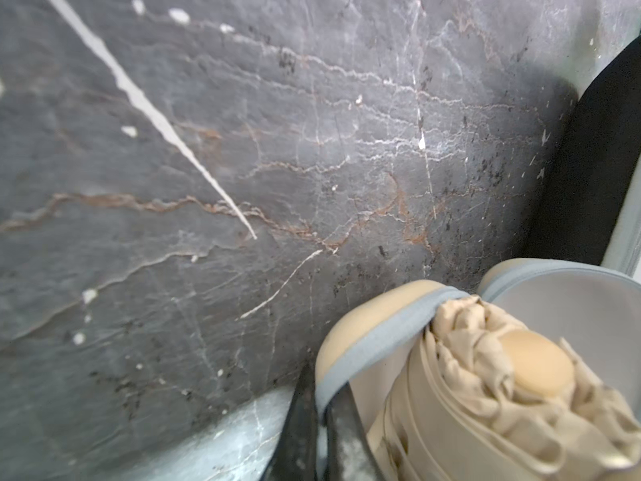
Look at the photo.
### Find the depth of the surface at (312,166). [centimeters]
8.4 cm

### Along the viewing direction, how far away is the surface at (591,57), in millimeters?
186 mm

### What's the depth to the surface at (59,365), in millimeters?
62 mm

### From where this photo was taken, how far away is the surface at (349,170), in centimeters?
9.2 cm

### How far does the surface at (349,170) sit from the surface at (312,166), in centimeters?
1.5 cm

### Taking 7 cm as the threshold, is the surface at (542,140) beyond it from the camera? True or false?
true

